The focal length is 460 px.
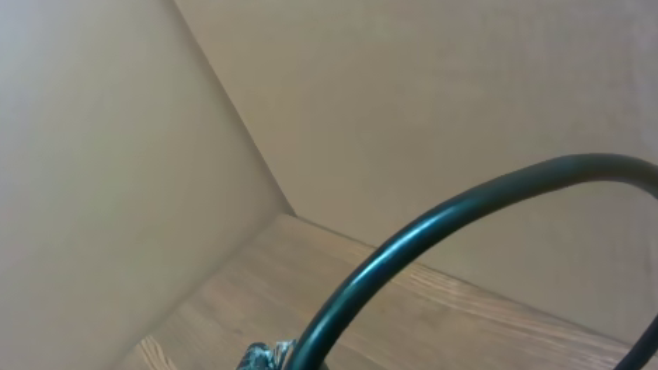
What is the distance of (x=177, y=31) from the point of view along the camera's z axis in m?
0.867

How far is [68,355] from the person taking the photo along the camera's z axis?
81.6cm

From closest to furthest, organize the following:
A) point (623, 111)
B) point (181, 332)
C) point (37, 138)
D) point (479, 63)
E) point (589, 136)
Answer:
point (623, 111), point (589, 136), point (479, 63), point (37, 138), point (181, 332)

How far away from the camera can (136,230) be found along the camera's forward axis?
2.861 feet

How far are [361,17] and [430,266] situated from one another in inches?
15.44

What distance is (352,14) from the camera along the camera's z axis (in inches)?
19.30

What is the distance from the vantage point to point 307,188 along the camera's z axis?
86.3cm

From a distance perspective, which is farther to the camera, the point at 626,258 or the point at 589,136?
the point at 626,258

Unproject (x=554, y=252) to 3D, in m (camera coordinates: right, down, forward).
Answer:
(0.233, 0.071, 0.486)

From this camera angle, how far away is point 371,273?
0.270 feet

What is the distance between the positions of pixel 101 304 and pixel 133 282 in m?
0.072

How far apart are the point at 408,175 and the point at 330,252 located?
30.3 centimetres

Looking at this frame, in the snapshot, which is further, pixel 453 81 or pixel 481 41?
pixel 453 81

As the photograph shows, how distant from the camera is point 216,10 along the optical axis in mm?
698

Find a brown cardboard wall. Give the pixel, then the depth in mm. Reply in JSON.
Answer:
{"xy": [61, 163], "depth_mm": 770}

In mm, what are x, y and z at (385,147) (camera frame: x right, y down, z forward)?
(70, -47, 592)

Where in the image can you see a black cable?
(483, 192)

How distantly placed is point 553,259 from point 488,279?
12.4 cm

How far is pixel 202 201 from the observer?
94.9 cm
